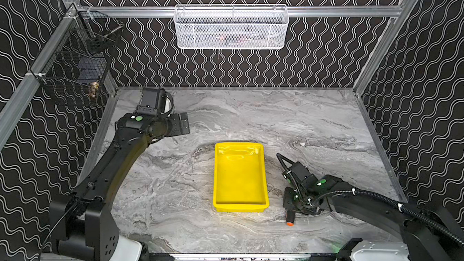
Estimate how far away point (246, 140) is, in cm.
104.7
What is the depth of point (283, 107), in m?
1.16
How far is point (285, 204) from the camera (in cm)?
78.7
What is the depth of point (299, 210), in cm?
78.1
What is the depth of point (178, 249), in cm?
79.9
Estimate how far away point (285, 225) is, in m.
0.84
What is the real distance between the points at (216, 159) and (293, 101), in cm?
49.0
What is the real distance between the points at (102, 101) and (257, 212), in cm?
84.5
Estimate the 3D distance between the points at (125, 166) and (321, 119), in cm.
87.6
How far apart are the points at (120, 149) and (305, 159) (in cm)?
71.8
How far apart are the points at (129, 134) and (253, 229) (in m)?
0.53
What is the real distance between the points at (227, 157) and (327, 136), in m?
0.42
